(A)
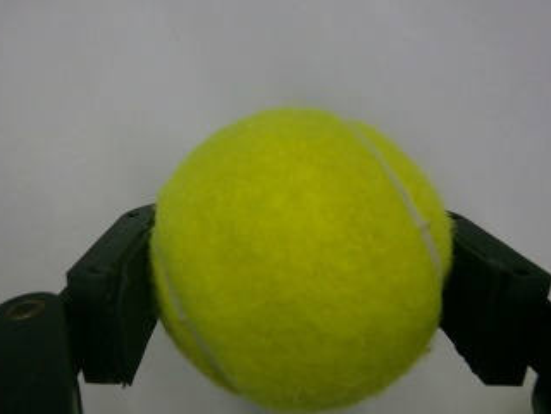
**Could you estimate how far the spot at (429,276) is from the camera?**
Approx. 7.0 centimeters.

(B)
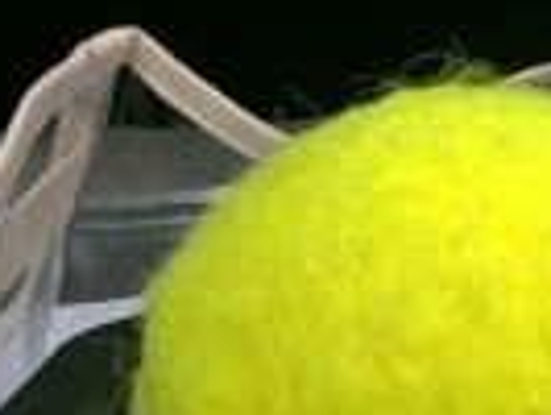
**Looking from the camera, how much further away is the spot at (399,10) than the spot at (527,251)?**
Approx. 115.1 centimeters.

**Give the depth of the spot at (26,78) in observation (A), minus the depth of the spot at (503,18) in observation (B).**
-109.3 centimeters.

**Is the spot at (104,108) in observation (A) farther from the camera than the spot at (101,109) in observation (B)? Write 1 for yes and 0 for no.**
0

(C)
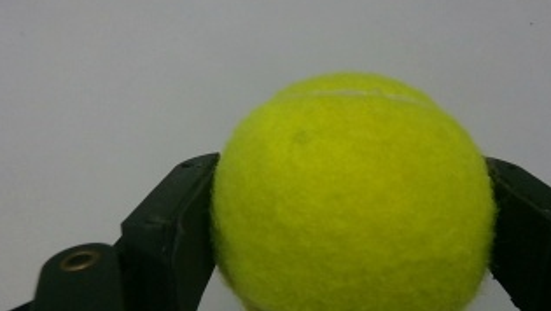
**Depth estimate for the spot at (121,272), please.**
Approx. 7.0 centimeters.

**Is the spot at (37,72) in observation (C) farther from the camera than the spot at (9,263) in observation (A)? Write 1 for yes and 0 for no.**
1

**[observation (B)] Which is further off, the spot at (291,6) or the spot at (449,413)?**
The spot at (291,6).

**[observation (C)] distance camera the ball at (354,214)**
Approx. 6.7 centimeters.

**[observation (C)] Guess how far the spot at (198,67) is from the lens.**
Approx. 23.0 centimeters.

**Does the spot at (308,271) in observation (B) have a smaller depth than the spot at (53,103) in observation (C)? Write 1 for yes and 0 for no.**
1

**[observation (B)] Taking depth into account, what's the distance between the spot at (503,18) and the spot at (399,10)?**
Approx. 15.4 centimeters.

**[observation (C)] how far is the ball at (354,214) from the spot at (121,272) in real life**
Approx. 4.3 centimeters.

